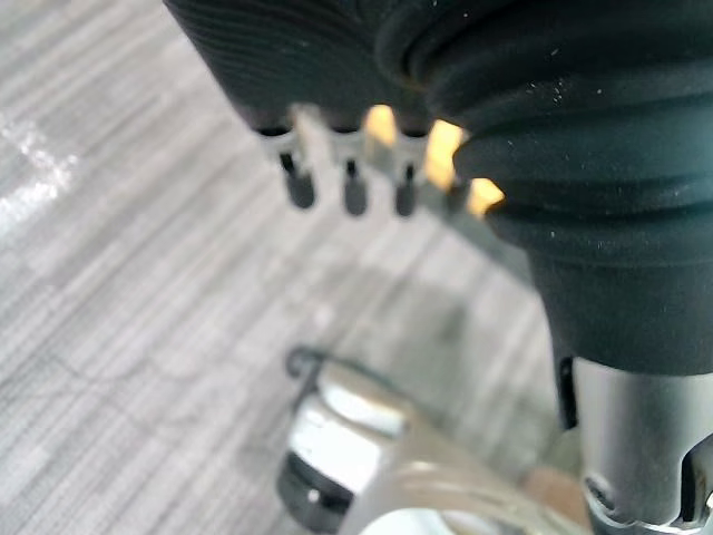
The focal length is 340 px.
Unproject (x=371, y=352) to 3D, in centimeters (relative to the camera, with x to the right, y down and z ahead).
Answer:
(0.9, 12.8, 57.6)

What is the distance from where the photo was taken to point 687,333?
6.2 cm

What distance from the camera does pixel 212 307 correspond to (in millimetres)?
556

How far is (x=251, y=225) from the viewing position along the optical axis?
0.601 m

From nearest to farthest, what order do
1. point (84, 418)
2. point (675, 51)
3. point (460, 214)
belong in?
point (675, 51) < point (84, 418) < point (460, 214)

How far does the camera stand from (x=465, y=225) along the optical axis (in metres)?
0.655

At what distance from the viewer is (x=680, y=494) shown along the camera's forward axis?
0.279 feet

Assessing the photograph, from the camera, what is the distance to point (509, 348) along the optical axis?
0.611 m

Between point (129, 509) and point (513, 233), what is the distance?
644 millimetres

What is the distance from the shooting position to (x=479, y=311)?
24.38 inches

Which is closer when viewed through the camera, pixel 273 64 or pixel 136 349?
pixel 273 64

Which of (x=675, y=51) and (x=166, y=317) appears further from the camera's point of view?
(x=166, y=317)

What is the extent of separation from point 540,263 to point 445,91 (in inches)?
1.58

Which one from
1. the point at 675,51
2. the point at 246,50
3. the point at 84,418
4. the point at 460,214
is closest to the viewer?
the point at 675,51

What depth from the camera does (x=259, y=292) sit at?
1.881 ft

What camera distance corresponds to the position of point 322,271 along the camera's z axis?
59.7 centimetres

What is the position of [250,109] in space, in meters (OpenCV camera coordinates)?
(-0.036, -0.051, 0.104)

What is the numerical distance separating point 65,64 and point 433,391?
92.1cm

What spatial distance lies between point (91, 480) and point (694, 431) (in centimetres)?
66.8

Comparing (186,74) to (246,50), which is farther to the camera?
(186,74)

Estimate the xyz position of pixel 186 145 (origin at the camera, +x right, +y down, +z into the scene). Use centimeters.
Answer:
(-33.2, -24.5, 62.6)

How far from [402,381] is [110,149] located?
2.164ft

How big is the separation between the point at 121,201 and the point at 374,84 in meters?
0.653
